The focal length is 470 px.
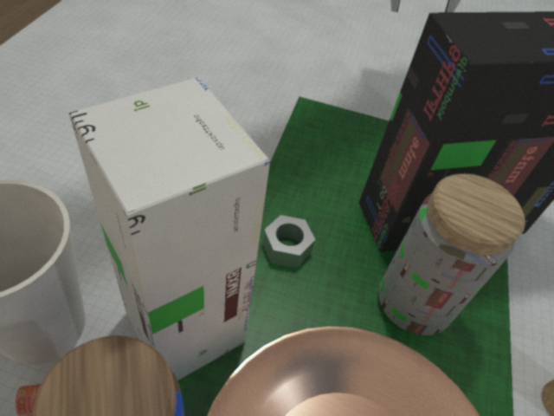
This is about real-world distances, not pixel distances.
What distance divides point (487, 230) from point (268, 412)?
0.617 feet

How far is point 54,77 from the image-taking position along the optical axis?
21.36 inches

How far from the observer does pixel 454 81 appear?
0.297 metres

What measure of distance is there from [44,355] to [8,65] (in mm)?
377

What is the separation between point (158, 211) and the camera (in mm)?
194

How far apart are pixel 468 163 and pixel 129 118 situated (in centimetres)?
25.2

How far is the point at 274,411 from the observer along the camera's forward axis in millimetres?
326

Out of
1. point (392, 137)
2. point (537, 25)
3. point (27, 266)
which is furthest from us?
point (392, 137)

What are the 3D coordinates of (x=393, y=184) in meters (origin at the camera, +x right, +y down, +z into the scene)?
(0.096, -0.020, 0.391)

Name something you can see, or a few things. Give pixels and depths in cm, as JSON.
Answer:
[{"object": "jar", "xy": [449, 252], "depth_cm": 30.0}, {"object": "nut", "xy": [288, 230], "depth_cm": 42.4}]

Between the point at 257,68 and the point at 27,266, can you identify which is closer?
the point at 27,266

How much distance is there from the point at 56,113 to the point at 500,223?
1.453 feet

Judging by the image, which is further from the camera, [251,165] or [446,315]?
[446,315]

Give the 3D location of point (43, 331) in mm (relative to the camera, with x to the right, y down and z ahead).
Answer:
(-148, 78, 299)

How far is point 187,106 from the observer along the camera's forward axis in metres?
0.230

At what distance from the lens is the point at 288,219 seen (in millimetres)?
418

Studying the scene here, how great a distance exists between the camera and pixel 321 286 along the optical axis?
402 millimetres

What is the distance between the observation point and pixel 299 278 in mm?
404
